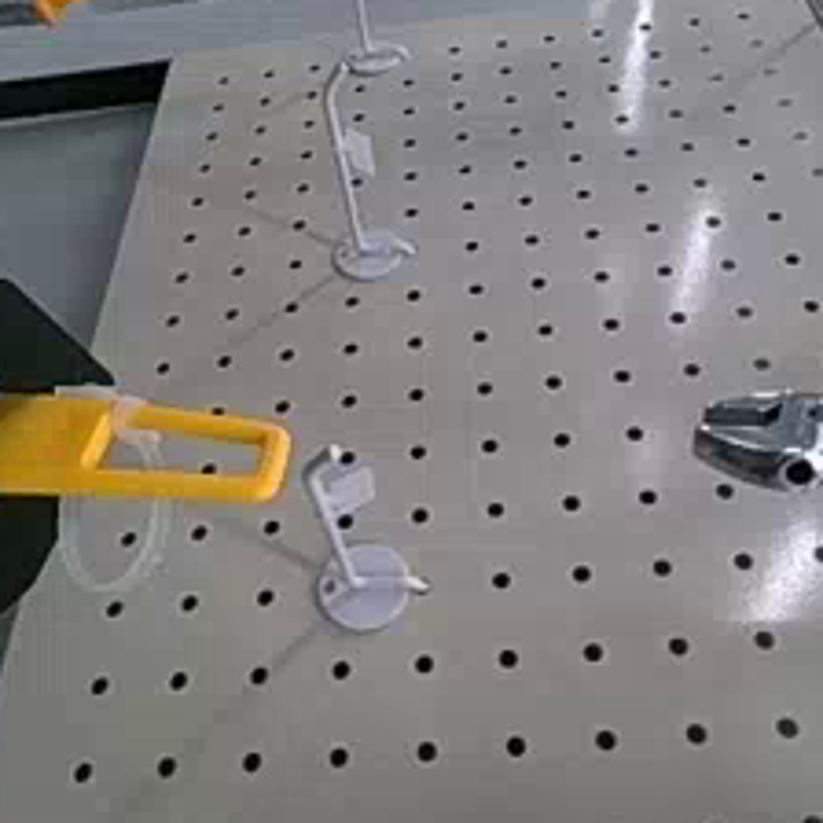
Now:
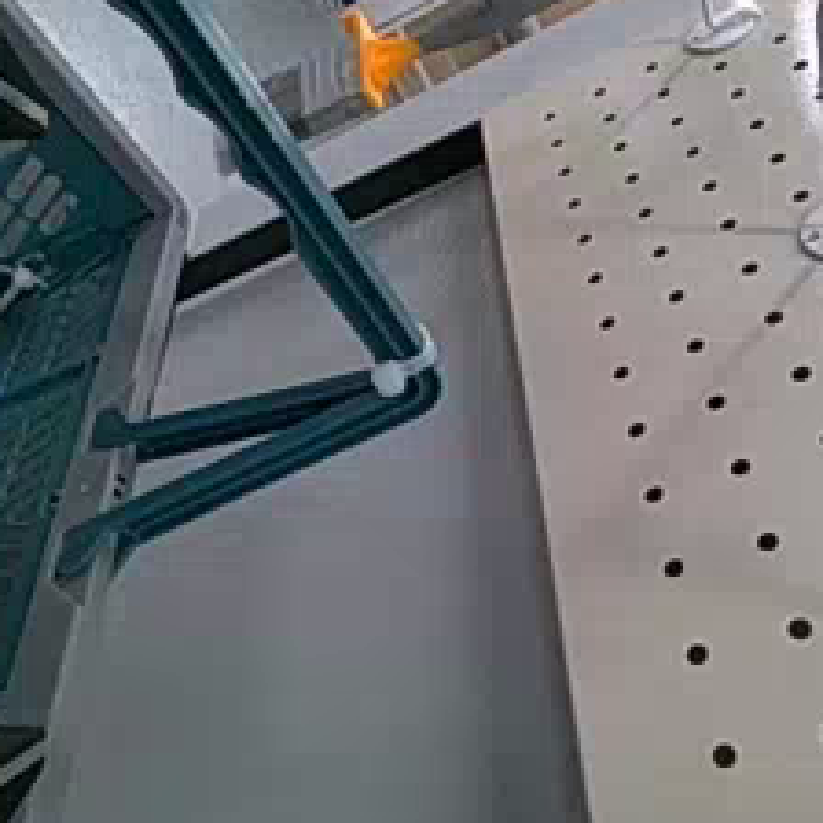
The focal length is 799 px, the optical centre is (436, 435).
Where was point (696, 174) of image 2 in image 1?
[298, 175]
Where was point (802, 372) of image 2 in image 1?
[288, 354]
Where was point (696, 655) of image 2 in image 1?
[129, 540]
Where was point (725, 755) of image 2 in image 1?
[117, 608]
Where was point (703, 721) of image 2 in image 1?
[112, 584]
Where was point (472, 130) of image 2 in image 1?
[162, 67]
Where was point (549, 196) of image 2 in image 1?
[191, 154]
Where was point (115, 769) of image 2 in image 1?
out of view
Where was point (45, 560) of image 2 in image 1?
out of view
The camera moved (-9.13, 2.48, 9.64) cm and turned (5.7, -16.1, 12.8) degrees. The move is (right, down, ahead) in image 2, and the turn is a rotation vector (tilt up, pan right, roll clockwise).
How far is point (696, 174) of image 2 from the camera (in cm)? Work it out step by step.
In image 1: (298, 175)
Lens distortion: small
With the camera's turn undone = (298, 175) rotated by (-5.7, 16.1, -12.8) degrees = (480, 275)
Parallax in x = 480 - 696 = -216 px
Pixels from centre = 480 - 436 = 44 px
Depth = (focal length * move right - pixels from centre * move ahead) / parallax = (799 * (-9.13) - 44 * 9.64) / (-216) = (-7294.87 - 424.16) / (-216) = -7719.03 / (-216) = 35.7 cm
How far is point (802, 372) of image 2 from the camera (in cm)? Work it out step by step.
In image 1: (288, 354)
Lens distortion: small
With the camera's turn undone = (288, 354) rotated by (-5.7, 16.1, -12.8) degrees = (508, 443)
Parallax in x = 508 - 802 = -294 px
Pixels from centre = 508 - 436 = 72 px
Depth = (focal length * move right - pixels from centre * move ahead) / parallax = (799 * (-9.13) - 72 * 9.64) / (-294) = (-7294.87 - 694.08) / (-294) = -7988.95 / (-294) = 27.2 cm
